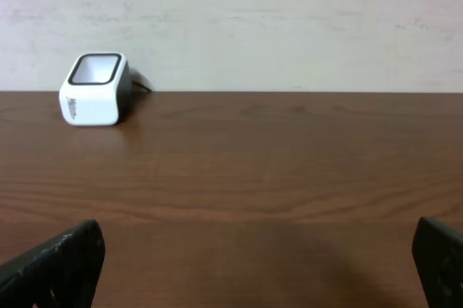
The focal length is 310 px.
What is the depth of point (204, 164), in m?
0.40
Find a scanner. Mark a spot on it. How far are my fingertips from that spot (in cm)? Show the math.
Where the fingertips would meet: pixel (253, 249), depth ≈ 9.5 cm
Scanner: pixel (95, 90), depth ≈ 45.7 cm
Forward = object depth - fingertip depth = 45.7 - 9.5 = 36.2 cm
Right of the fingertips ≈ -24.0 cm
Down from the fingertips ≈ -10.7 cm
Straight-line distance = √(forward² + right² + down²) = √(36.2² + (-24.0)² + (-10.7)²) = 44.7 cm
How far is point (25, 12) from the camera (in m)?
0.53
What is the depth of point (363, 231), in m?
0.31
